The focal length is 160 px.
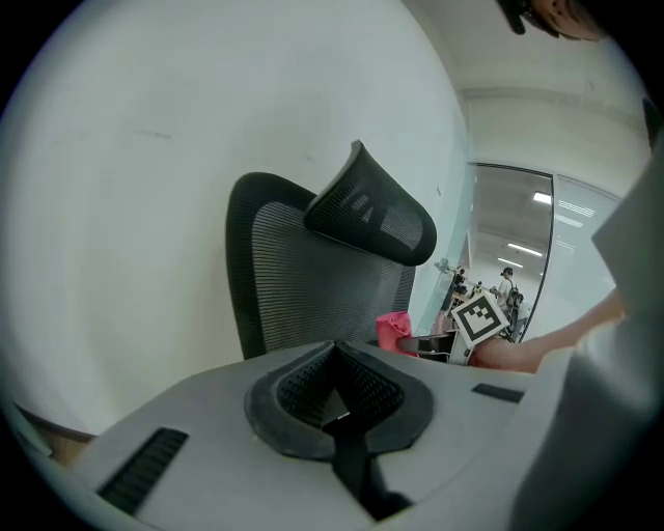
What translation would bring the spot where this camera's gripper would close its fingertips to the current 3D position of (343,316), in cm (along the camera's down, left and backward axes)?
(5.1, -1.4, -19.5)

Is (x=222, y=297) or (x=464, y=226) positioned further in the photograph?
(x=464, y=226)

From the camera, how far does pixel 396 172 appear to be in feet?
1.608

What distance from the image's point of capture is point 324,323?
27.5 centimetres

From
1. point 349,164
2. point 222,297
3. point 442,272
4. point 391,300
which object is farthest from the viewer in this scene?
point 442,272

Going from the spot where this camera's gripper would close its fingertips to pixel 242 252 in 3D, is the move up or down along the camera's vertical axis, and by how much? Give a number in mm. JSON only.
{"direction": "up", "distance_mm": 69}

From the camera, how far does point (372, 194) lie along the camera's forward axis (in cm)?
25.6

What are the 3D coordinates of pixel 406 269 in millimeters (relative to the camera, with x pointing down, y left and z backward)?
(13, -228, -461)

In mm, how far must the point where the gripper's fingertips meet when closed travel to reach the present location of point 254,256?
162

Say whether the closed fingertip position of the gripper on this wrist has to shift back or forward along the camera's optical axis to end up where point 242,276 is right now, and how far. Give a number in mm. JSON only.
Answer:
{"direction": "forward", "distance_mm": 74}

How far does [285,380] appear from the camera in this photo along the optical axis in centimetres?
6.3

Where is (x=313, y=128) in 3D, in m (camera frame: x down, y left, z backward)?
(-0.300, 0.042, -0.276)

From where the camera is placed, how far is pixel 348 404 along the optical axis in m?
0.086

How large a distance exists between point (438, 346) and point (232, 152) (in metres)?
0.477

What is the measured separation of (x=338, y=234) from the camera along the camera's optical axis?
0.850 ft

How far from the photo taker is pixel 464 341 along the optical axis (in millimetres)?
174

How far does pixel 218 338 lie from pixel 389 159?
2.252 feet

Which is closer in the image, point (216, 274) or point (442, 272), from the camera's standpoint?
point (216, 274)

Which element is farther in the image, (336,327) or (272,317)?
(336,327)

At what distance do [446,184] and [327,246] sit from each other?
109.3 centimetres

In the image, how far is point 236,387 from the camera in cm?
5.2

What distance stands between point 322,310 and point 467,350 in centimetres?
24.0

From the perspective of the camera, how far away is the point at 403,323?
0.289 m

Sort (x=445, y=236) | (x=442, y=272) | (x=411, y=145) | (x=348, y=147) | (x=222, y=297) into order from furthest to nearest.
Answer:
(x=445, y=236), (x=442, y=272), (x=411, y=145), (x=348, y=147), (x=222, y=297)

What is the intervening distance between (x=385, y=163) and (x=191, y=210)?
528 mm

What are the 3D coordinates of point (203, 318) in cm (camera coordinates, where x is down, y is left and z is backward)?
(10.2, 24.4, -23.8)

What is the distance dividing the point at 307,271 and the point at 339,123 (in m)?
0.367
